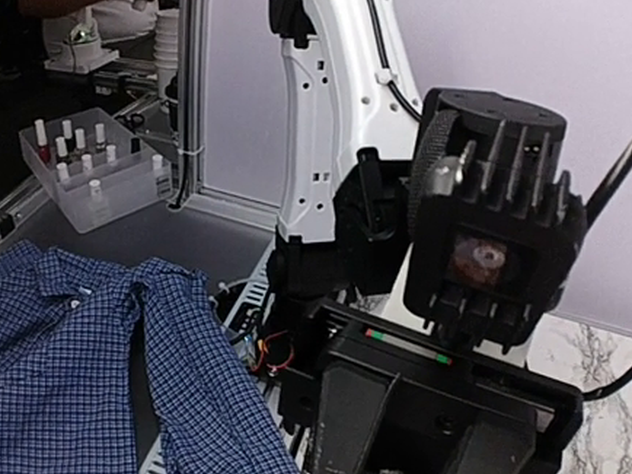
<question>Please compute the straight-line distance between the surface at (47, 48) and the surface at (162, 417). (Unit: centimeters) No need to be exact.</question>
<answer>112 centimeters</answer>
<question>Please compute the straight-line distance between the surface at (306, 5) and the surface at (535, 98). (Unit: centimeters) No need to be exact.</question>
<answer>37 centimeters</answer>
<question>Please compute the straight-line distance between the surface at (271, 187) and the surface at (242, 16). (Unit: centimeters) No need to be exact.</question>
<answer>26 centimeters</answer>
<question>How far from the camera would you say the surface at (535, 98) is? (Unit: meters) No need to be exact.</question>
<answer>0.59 meters</answer>
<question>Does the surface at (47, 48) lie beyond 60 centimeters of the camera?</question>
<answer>yes</answer>
